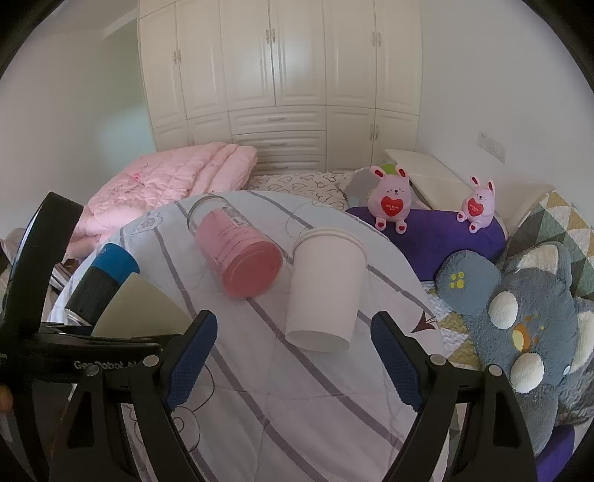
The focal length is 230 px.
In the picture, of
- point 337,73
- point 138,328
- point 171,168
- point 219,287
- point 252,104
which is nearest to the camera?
point 138,328

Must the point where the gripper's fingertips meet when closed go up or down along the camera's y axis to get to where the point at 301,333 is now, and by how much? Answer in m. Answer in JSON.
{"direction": "down", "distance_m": 0.020}

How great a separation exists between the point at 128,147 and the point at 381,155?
2874 millimetres

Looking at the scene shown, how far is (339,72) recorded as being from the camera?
4.189 feet

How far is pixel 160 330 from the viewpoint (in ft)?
0.49

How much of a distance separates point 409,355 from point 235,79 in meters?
1.95

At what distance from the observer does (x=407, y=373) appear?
70mm

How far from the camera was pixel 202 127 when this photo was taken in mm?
1617

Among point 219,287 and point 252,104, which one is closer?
point 219,287

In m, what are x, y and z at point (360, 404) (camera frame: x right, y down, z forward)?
(0.052, 0.116, 0.144)

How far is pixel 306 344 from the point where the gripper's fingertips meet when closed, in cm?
5.9

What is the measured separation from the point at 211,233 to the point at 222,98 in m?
1.80

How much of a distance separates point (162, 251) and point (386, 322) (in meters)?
0.30

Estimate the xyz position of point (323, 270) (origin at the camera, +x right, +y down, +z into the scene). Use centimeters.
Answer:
(2.4, 1.2, 17.7)

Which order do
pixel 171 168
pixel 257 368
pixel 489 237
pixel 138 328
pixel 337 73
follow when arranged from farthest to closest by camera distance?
pixel 337 73 > pixel 171 168 > pixel 489 237 > pixel 257 368 > pixel 138 328

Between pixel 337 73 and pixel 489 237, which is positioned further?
pixel 337 73

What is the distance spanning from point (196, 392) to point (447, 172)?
150.8 cm

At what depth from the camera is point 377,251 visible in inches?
10.74

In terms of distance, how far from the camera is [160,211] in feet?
1.23

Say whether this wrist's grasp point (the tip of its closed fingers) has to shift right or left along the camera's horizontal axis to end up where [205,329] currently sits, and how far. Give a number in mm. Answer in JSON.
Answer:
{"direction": "left", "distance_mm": 41}

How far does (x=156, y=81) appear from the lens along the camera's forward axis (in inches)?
50.28

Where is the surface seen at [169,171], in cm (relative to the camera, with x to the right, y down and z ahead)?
(-63.3, -42.6, 99.9)

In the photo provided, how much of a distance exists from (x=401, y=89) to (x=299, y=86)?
802mm

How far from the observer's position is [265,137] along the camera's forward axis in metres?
1.68

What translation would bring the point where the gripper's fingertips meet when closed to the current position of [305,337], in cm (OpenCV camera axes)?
(0.9, 2.6, 3.3)

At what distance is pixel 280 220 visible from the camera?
0.33 meters

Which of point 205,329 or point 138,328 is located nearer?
point 205,329
